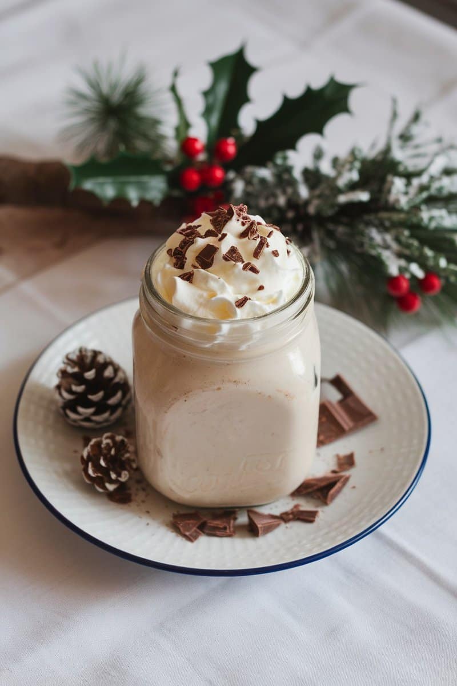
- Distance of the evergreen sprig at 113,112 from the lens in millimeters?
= 691
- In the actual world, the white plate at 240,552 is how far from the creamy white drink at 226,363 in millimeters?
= 84
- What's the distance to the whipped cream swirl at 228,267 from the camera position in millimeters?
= 442
